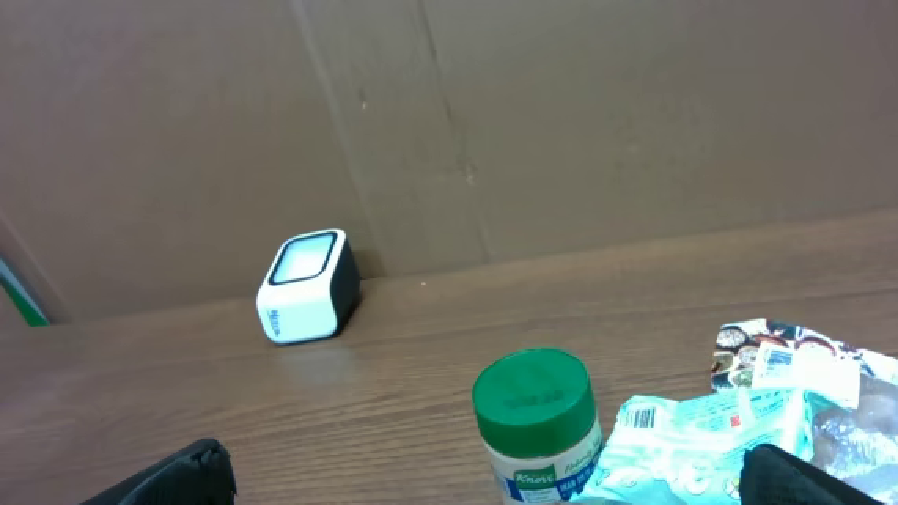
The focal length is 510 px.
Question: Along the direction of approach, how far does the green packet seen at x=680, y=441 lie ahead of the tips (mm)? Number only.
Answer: 128

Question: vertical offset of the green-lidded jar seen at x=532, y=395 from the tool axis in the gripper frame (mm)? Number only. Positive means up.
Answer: -96

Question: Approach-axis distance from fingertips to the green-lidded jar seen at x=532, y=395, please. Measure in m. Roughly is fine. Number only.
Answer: 0.15

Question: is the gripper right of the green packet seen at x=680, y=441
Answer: Nope

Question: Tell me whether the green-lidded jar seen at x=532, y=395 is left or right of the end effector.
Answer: right

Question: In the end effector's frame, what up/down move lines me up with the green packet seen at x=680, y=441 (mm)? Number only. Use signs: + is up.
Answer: -109

